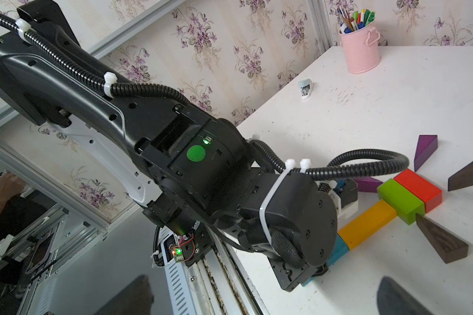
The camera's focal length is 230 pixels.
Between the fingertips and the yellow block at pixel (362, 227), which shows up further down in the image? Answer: In the image, the fingertips appear further down.
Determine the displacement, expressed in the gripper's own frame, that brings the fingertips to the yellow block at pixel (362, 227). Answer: The TCP reaches the yellow block at pixel (362, 227) after a tool-frame translation of 15.9cm to the right, 16.1cm down and 21.5cm forward.
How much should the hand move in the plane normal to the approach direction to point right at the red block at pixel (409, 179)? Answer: To line the gripper up with the red block at pixel (409, 179) in its own frame, it should move 23.3cm to the right and 9.9cm down.
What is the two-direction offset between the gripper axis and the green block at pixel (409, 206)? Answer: The sideways and vertical offset from the gripper's axis to the green block at pixel (409, 206) is 21.6cm to the right and 11.8cm down.
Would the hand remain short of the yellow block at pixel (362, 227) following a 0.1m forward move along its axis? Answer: yes
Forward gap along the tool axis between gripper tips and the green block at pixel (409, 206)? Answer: Along the gripper's pointing direction, the green block at pixel (409, 206) lies ahead of the fingertips by 20.8cm.
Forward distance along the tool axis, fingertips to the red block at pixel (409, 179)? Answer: Depth-wise, along the approach, the red block at pixel (409, 179) lies in front of the fingers by 24.6cm.
